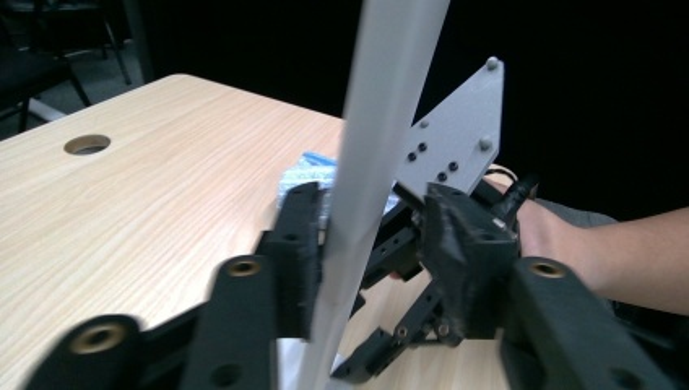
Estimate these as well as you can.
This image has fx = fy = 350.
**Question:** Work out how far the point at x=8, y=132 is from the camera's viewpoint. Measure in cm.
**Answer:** Around 142.2 cm

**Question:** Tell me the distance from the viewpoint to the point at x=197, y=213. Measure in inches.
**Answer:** Around 14.3 in

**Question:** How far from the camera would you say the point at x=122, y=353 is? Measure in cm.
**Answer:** Around 5.4 cm

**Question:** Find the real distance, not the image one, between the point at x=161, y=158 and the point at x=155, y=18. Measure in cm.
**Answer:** Around 125.1 cm

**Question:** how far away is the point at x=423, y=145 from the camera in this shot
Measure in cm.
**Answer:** Around 17.7 cm

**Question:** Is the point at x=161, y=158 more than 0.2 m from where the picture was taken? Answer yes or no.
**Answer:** Yes

